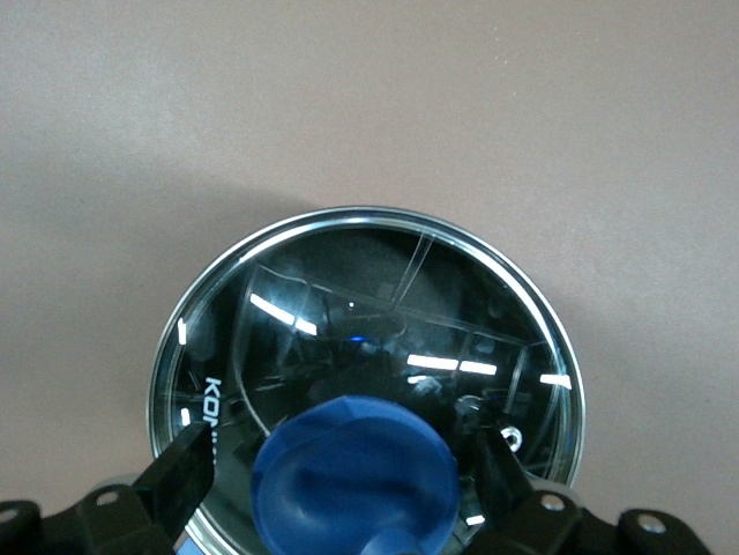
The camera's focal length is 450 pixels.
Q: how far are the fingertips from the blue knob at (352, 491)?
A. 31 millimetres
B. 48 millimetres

A

